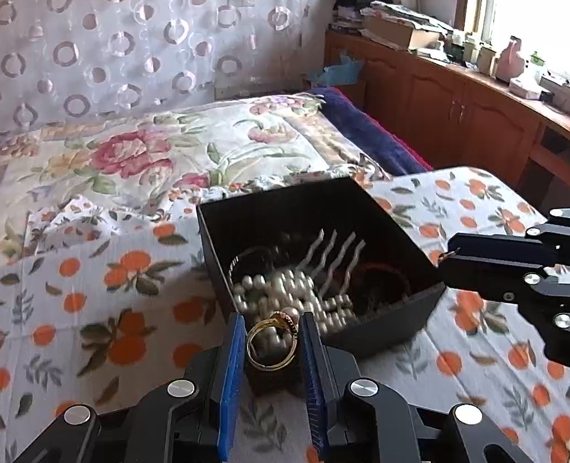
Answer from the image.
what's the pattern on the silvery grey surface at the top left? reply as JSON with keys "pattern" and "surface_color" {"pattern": "rings", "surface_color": "silvery grey"}
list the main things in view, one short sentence A black open box with white beads and other items inside, a gold-colored ring, black gripper parts, printed bedding, and a wooden cabinet with clutter on top.
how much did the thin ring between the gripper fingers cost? Can't tell its price from the photo.
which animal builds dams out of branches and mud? the beaver
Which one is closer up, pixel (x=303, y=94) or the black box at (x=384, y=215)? The black box at (x=384, y=215).
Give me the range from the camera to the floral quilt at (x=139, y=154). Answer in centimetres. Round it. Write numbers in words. Ninety-five centimetres.
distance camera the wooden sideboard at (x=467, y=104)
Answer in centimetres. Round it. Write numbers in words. One hundred twenty-five centimetres.
